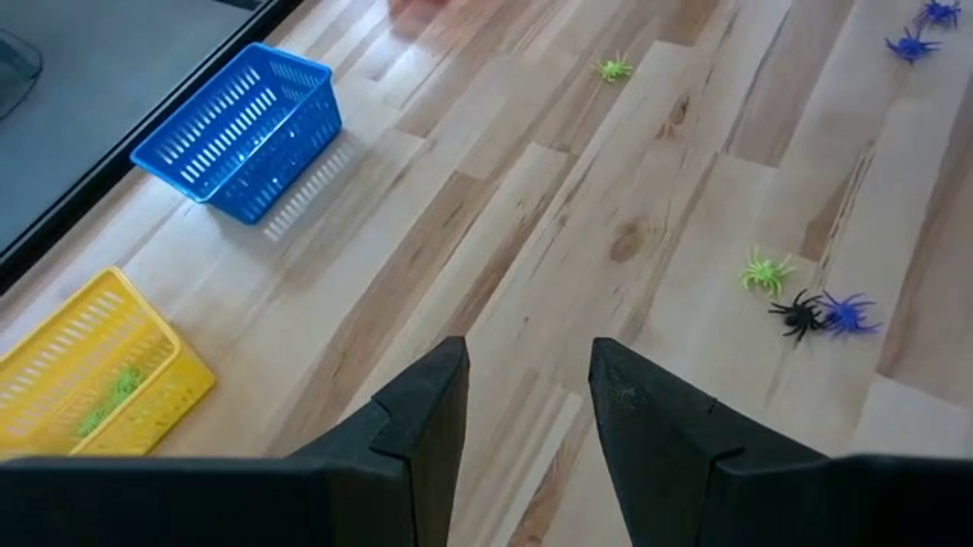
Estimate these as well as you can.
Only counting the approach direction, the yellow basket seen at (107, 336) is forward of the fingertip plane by 22.9 centimetres.
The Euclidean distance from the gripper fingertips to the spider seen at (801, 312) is 25.5 centimetres.
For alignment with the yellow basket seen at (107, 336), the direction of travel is left.
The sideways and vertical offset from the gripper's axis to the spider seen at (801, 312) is 17.7 centimetres right and 6.4 centimetres down.
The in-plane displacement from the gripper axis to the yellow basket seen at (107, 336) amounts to 29.7 centimetres left and 11.0 centimetres down.
